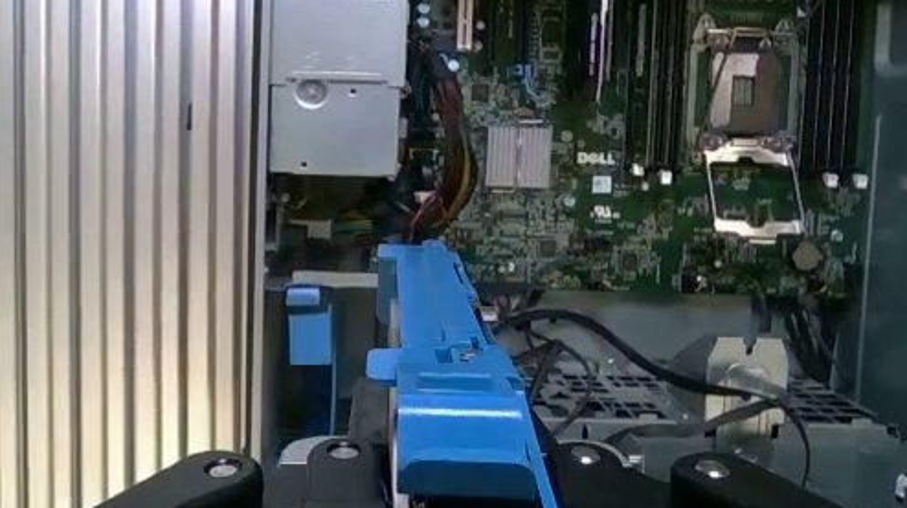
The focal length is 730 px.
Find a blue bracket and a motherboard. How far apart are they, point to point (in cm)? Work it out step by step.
Blue bracket: at (467, 444), depth ~ 10.3 cm
Motherboard: at (650, 35), depth ~ 50.3 cm
Offset across the image ~ 22.5 cm
Depth offset = 50.3 - 10.3 = 40.0 cm
Distance = sqrt(offset across the image**2 + depth offset**2) = sqrt(22.5**2 + 40.0**2) = 45.9 cm
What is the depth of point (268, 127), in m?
0.362
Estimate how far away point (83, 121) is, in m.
0.529
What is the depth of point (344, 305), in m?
0.397
